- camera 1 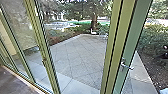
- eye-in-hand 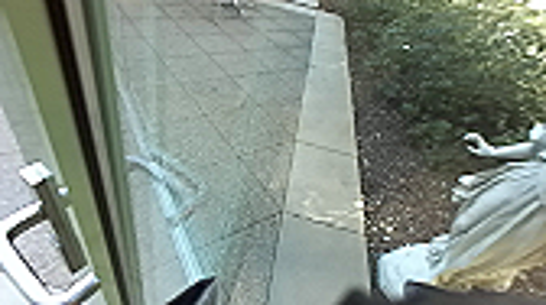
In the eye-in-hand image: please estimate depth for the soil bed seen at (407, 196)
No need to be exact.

1.70 m.

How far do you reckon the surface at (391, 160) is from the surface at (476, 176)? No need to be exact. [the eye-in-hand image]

0.92 m.

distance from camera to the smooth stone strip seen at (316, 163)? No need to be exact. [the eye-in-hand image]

1.70 m.

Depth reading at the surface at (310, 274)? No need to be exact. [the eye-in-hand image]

1.18 m.

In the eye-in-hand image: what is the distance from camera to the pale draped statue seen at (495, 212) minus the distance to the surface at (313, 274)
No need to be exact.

-0.34 m.

